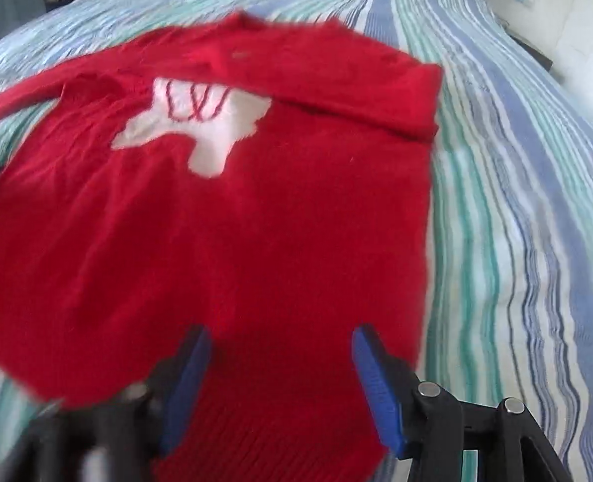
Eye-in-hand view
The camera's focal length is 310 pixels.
(1) Report the depth difference of the spot at <207, 200> with respect to the spot at <252, 404>. Answer in centimeters. Number only.
Solution: 5.4
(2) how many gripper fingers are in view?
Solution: There are two gripper fingers in view.
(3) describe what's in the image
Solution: A wrist camera view of a red long-sleeved garment with a white patch, laid out on a striped cloth surface, with black and blue gripper fingers at the bottom.
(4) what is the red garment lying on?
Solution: a striped cloth
(5) Which object, the spot at <502, 137> or the spot at <219, 447>, has more distance to the camera?
Solution: spot at <502, 137>
(6) The red sweater at pixel <185, 233> nearer to the lens than the spot at <132, 40>? Answer yes or no.
Solution: Yes.
(7) Is the spot at <400, 88> nearer to the camera than the spot at <254, 477>, or the other way round?
Solution: spot at <254, 477>
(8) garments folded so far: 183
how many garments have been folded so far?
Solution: 183 garments have been folded so far.
